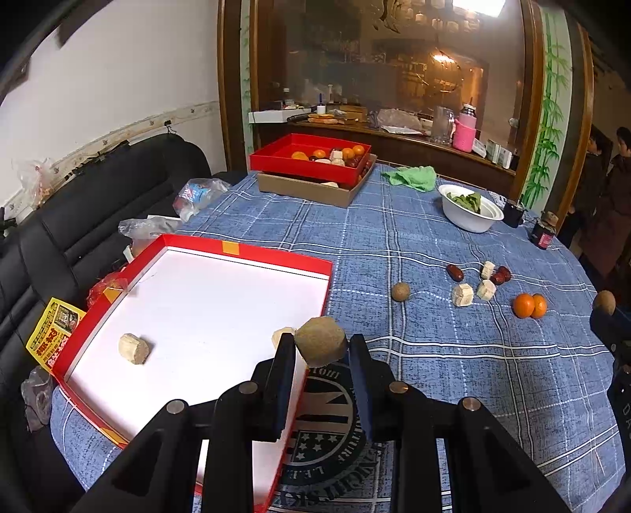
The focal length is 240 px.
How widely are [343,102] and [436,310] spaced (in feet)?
3.698

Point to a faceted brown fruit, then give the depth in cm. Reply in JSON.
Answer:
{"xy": [320, 341], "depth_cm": 11.5}

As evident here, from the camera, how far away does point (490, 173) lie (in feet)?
2.206

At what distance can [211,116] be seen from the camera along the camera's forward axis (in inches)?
48.58

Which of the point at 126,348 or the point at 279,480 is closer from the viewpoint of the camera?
the point at 279,480

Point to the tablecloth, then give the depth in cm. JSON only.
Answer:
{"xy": [453, 363], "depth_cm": 21.4}

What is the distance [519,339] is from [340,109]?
1.116 m

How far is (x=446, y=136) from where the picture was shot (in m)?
0.710

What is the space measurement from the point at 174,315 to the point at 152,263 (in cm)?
11.8

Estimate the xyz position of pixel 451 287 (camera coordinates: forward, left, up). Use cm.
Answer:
(28.8, -17.8, -1.1)

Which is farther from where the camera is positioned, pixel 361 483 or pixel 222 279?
pixel 222 279

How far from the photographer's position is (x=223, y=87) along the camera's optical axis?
3.151 ft

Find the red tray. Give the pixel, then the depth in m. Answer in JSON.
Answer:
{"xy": [252, 253], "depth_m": 0.305}

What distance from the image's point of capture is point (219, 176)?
114.2 cm

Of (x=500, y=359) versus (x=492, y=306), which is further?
(x=492, y=306)

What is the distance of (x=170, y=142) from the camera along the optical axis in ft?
2.951

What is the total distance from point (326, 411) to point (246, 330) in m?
0.113

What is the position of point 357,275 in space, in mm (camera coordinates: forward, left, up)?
(309, -52, 6)

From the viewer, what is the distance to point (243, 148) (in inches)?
51.90

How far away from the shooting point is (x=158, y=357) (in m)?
0.199
